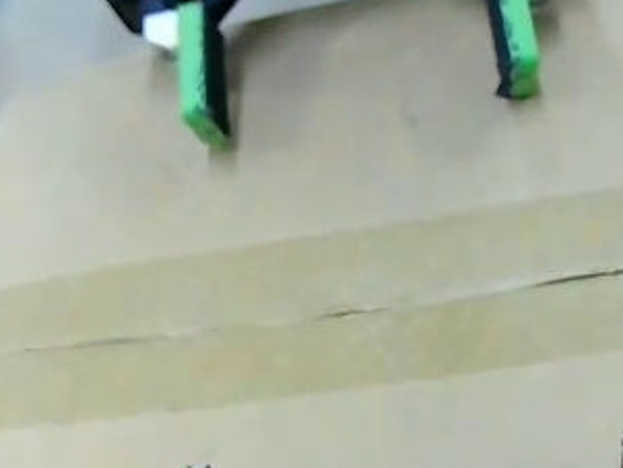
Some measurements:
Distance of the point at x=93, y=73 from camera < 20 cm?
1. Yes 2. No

2

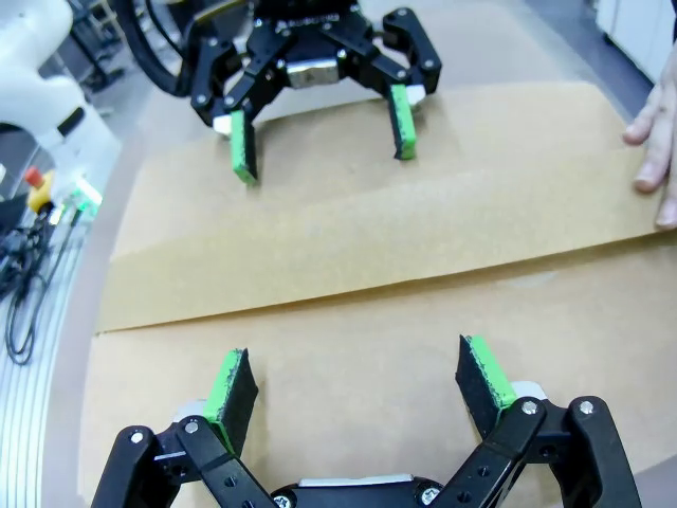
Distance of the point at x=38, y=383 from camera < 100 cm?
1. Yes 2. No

1

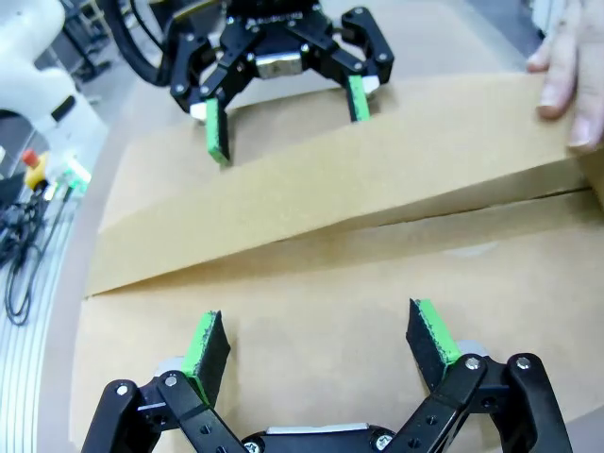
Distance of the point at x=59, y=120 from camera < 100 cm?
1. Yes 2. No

1

